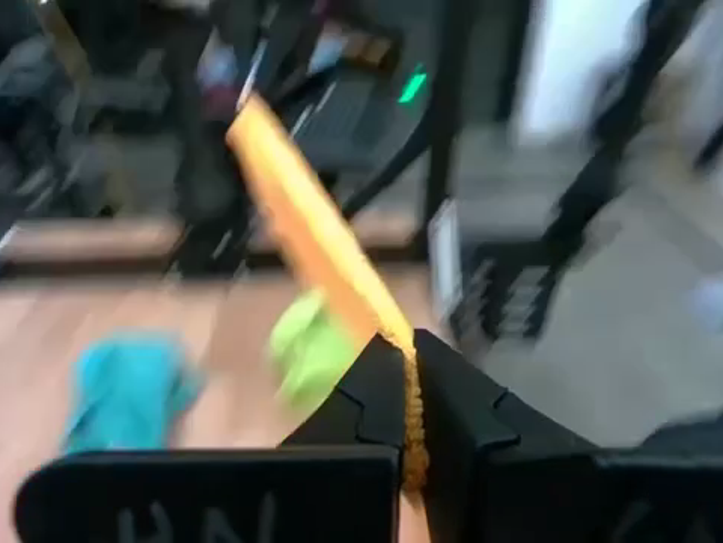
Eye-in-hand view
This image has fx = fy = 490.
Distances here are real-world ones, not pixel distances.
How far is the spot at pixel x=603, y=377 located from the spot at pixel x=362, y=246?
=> roughly 1.38 m
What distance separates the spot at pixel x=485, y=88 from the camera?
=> roughly 3.11 m
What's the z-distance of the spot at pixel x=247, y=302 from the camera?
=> roughly 0.76 m
